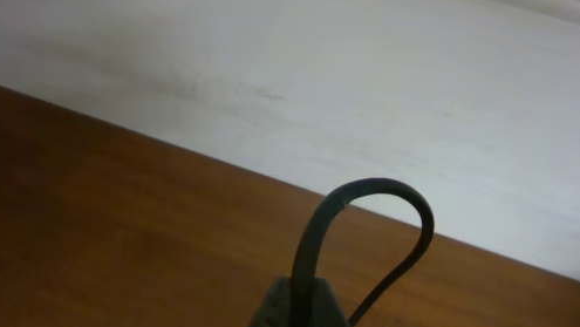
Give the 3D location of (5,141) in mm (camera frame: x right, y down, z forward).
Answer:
(-449, -35, 618)

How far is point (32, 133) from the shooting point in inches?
25.00

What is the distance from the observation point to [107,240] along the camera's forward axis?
533 mm

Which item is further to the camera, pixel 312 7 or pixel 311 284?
pixel 312 7

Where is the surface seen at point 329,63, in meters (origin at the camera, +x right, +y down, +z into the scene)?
(0.046, -0.113, 0.432)

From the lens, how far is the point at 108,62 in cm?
55.4

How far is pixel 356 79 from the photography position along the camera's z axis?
43.4 cm

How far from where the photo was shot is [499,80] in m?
0.376

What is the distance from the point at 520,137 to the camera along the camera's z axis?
41.6cm

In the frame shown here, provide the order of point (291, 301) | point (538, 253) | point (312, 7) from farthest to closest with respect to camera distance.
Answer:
point (538, 253)
point (312, 7)
point (291, 301)

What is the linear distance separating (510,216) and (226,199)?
1.355ft

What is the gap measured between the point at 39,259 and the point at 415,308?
0.505 metres

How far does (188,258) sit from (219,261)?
43 millimetres

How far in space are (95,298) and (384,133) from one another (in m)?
0.419

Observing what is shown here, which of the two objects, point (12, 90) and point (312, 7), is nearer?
point (312, 7)

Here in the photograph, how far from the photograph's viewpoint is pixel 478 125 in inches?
16.68

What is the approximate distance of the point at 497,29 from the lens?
34.1 cm

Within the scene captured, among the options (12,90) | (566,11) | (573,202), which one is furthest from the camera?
(12,90)

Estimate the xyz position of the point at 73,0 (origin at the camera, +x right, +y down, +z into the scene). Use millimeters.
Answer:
(-274, -206, 490)

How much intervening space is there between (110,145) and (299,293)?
63.0 centimetres

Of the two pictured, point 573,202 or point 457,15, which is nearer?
point 457,15

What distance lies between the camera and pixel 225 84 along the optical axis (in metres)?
0.511

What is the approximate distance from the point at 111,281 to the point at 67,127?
29.8cm
